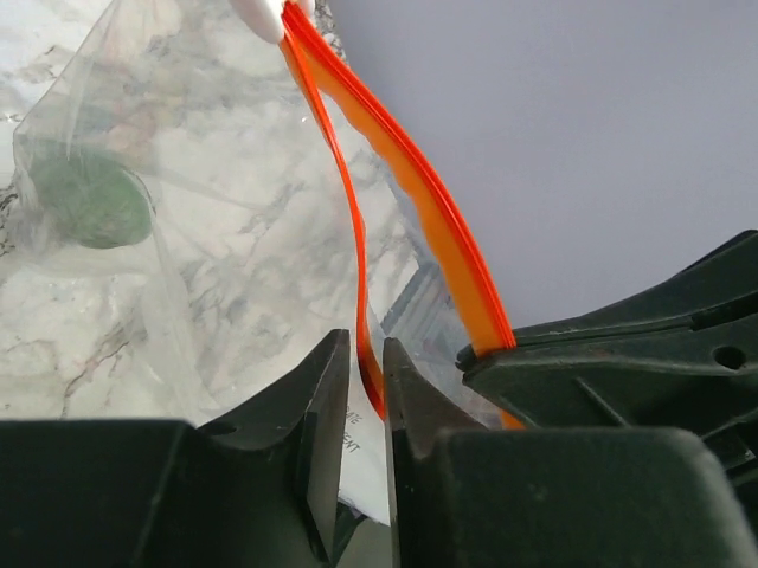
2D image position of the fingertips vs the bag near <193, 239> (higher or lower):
lower
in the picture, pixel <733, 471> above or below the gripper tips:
below
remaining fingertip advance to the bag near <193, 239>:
18.2 centimeters
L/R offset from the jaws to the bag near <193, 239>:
left: 14.2 centimeters
